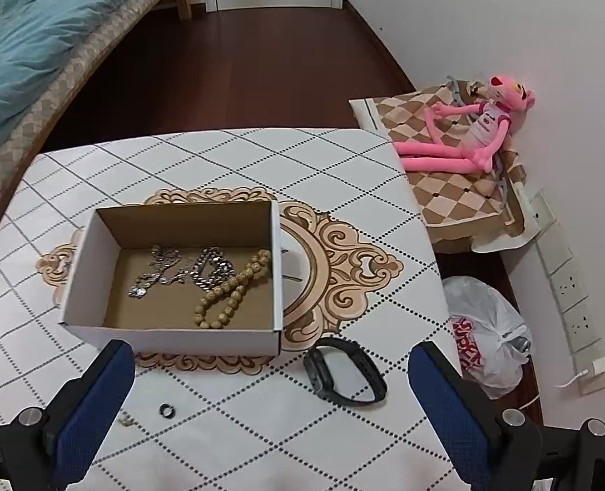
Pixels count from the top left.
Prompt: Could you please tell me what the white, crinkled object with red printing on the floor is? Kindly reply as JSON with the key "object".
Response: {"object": "plastic bag"}

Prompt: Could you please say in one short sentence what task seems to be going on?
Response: The gripper seems to be sorting small accessories into an open box.

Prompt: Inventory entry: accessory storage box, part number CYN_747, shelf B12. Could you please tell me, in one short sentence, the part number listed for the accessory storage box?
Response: The part number listed is CYN_747.

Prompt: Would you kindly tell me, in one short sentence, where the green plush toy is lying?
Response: The plush toy is actually pink, and it is lying on a brown-and-cream checkered surface by the wall.

Prompt: Quick one: depth of the table near x=217, y=452? Roughly is fine. Reply in plain English.
Response: Estimated at 24 cm.

